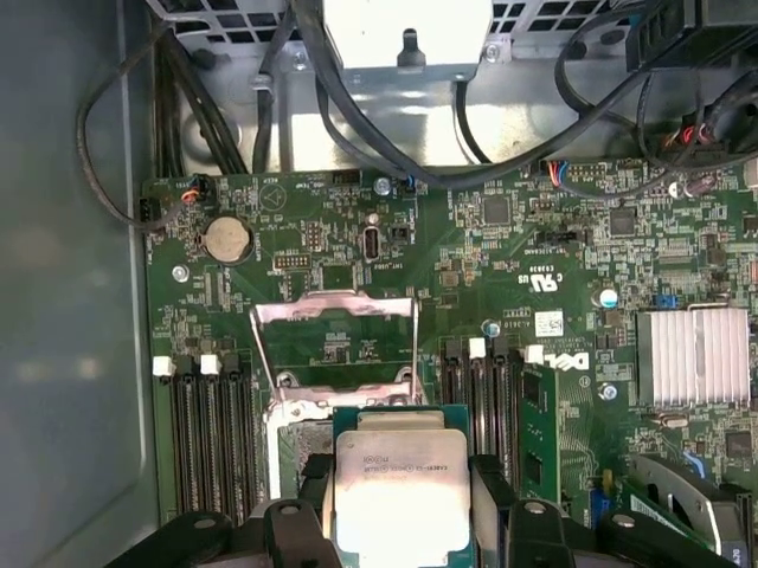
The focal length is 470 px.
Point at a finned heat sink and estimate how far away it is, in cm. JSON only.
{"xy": [692, 354], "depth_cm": 20.8}
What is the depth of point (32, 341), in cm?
14.7
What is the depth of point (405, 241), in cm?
21.6
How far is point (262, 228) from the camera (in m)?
0.216
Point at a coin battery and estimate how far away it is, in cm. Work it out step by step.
Pixel: (229, 239)
Opposite edges: (211, 223), (243, 255)
Size in the image = sqrt((243 - 211)**2 + (255 - 223)**2) = 45 px
Physical size ~ 2.1 cm
Distance from the camera = focal length * physical size / size in the image = 470 * 2.1 / 45 = 21.9 cm
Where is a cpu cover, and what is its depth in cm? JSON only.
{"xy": [335, 303], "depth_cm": 21.6}
